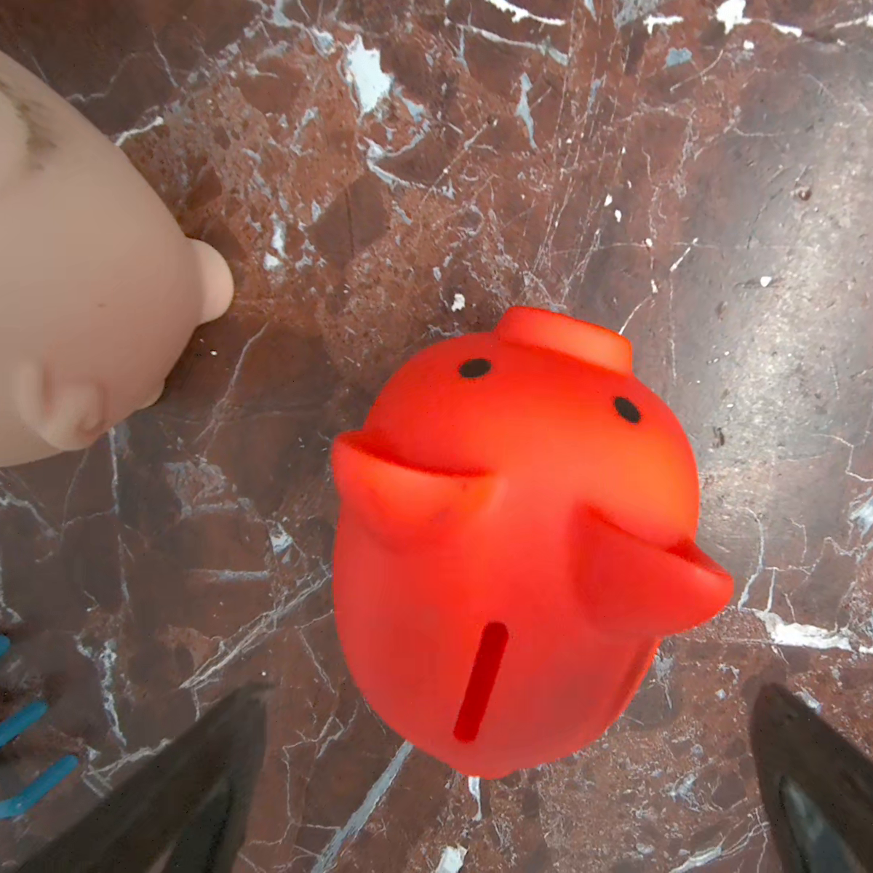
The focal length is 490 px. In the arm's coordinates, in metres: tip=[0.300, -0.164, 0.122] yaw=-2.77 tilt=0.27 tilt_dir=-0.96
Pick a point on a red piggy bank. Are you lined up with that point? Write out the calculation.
Red piggy bank: pixel (512, 543)
Going straight down, the gripper lands at: (523, 504)
Error right in the image ≈ 0.001 m
Error up in the image ≈ 0.027 m (measured in the arm's xy plane; from this camera angle, the point appears below the landing spot)
Image right, in the arm's axes = (cos(yaw), sin(yaw)) = (cos(-2.77), sin(-2.77)) = (-0.932, -0.363)
Image up, in the arm's axes = (-sin(yaw), cos(yaw)) = (0.363, -0.932)
Move = error right × image right + error up × image up = 0.001 × (-0.932, -0.363) + 0.027 × (0.363, -0.932) = (0.009, -0.026) m
New position = tip + move = (0.300, -0.164) + (0.009, -0.026) = (0.309, -0.190) m
Distance to move = √(0.009² + (-0.026)²) = 0.028 m
Lined up (within 0.02 m)? 0.028 ≥ 0.02, so no
